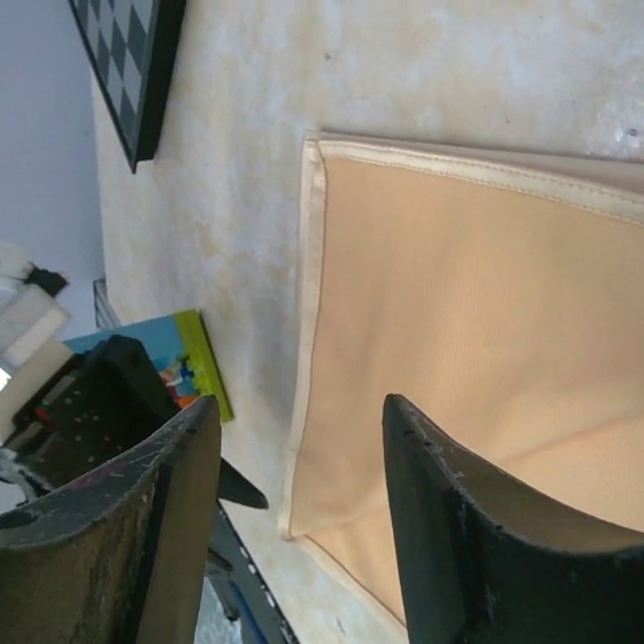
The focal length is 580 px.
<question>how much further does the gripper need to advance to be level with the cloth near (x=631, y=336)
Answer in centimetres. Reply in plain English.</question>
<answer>Depth-wise, along the approach, the cloth near (x=631, y=336) lies in front of the fingers by 2.4 centimetres.</answer>
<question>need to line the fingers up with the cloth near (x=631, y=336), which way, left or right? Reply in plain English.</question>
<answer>Aligning the TCP with the cloth near (x=631, y=336) requires a shift to the right.</answer>
